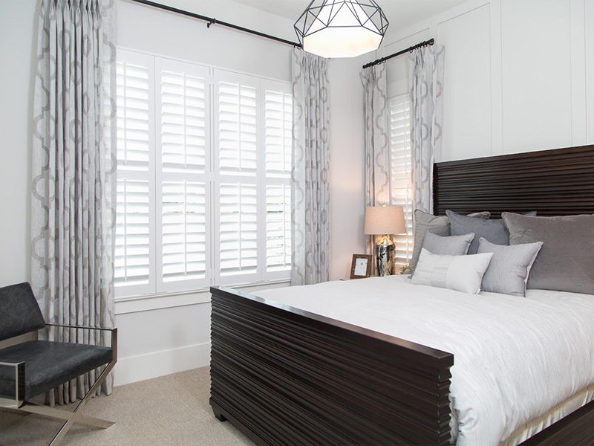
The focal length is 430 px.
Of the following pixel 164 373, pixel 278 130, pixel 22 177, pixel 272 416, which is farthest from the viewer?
pixel 278 130

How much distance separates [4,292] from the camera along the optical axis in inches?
95.4

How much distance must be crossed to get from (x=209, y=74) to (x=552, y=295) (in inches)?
113

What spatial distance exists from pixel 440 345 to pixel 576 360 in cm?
73

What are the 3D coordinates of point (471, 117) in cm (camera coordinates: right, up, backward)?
(144, 88, -356)

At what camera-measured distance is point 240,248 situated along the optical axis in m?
3.63

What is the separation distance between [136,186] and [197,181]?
0.46 m

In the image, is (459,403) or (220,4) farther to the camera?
(220,4)

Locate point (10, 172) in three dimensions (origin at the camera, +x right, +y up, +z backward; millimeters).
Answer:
(-1749, 306, -2698)

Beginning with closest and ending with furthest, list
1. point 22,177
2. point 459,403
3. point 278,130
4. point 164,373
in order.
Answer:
point 459,403 < point 22,177 < point 164,373 < point 278,130

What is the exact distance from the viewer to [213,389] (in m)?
2.56

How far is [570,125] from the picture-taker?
2924 mm

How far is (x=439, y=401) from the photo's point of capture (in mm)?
1260

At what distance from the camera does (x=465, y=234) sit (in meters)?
2.92

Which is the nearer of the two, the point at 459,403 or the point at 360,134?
the point at 459,403

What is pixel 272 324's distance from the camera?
2023 millimetres

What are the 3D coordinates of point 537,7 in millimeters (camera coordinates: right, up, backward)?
(1739, 1557, -3088)

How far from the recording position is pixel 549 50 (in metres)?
3.03

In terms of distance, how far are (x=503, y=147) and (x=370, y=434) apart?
2.66m

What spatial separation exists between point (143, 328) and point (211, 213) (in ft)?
3.25

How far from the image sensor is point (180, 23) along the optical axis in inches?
132

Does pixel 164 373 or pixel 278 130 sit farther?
pixel 278 130

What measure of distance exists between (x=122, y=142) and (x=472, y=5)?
9.73ft
